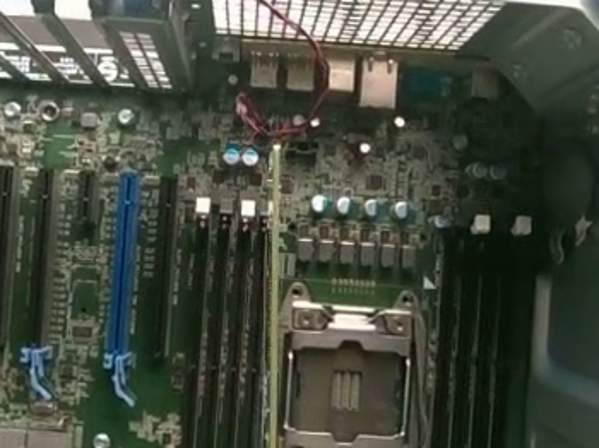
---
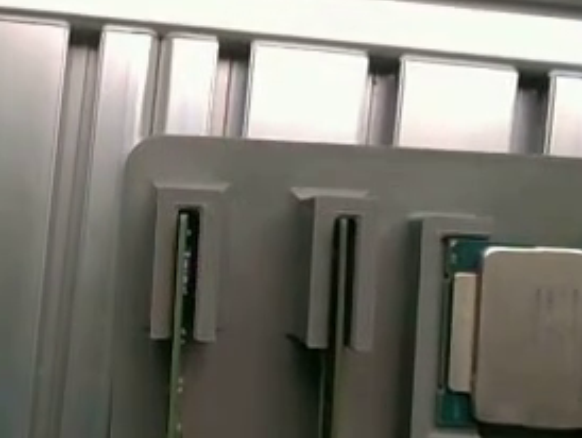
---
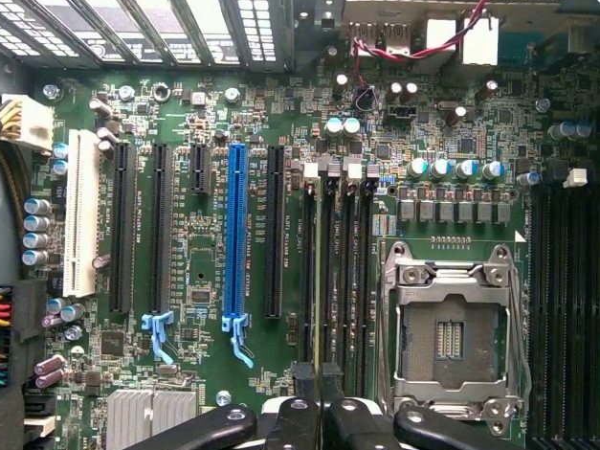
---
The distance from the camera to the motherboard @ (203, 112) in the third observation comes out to 20.8 centimetres.
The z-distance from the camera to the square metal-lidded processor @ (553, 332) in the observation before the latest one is 21.1 centimetres.
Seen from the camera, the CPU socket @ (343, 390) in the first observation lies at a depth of 33.7 centimetres.
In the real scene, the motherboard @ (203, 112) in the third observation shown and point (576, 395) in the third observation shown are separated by 25.4 centimetres, point to point.
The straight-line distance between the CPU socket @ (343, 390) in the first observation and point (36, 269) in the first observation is 16.5 centimetres.
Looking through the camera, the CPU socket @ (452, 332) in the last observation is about 20.1 centimetres away.
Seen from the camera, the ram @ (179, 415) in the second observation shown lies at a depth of 20.1 centimetres.
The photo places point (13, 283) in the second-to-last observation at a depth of 21.2 centimetres.
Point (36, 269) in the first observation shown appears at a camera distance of 32.7 centimetres.
